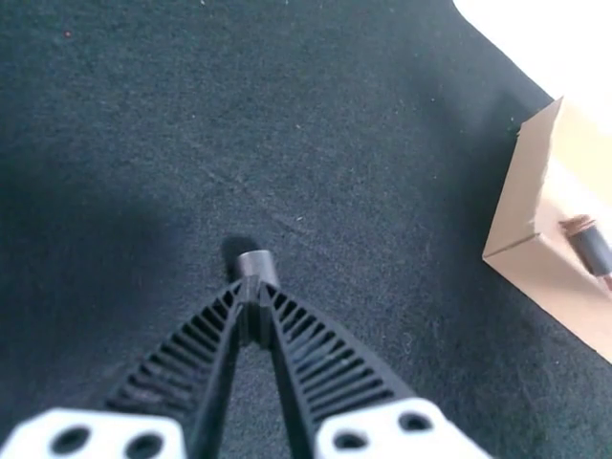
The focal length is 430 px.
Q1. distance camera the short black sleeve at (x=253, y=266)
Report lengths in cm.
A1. About 17.1 cm.

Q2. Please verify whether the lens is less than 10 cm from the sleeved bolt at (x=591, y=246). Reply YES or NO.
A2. NO.

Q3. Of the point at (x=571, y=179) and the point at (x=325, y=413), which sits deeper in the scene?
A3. The point at (x=571, y=179).

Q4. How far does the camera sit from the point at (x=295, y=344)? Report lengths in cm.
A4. About 9.8 cm.

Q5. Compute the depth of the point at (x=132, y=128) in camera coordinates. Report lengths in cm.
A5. About 18.9 cm.

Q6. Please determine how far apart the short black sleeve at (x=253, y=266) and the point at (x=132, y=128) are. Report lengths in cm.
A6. About 8.1 cm.

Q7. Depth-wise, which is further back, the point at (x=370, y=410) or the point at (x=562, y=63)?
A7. The point at (x=562, y=63).

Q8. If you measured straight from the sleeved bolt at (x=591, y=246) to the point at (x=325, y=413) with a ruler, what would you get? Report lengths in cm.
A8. About 26.9 cm.

